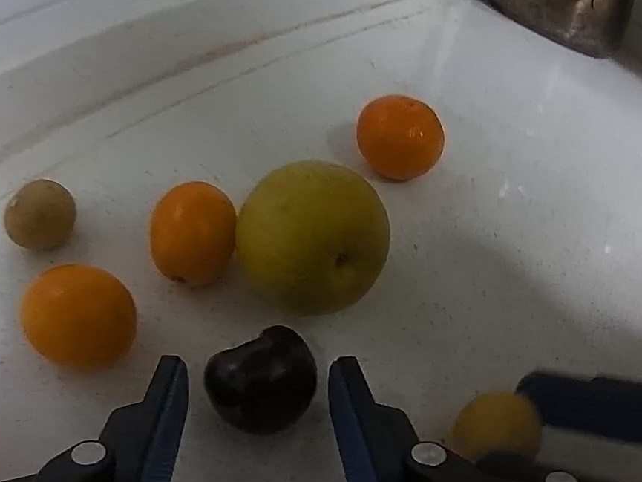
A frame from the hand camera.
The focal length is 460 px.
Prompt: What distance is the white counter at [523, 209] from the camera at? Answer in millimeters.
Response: 195 mm or so.

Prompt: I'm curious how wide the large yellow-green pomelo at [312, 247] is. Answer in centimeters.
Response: roughly 4.6 cm

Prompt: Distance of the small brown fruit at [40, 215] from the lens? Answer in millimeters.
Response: Roughly 149 mm.

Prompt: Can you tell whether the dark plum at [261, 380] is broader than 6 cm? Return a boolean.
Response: False

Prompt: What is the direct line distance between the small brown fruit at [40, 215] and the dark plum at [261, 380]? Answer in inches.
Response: Roughly 3.9 in in a straight line.

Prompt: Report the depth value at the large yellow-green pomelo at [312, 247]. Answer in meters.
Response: I'd estimate 0.122 m.

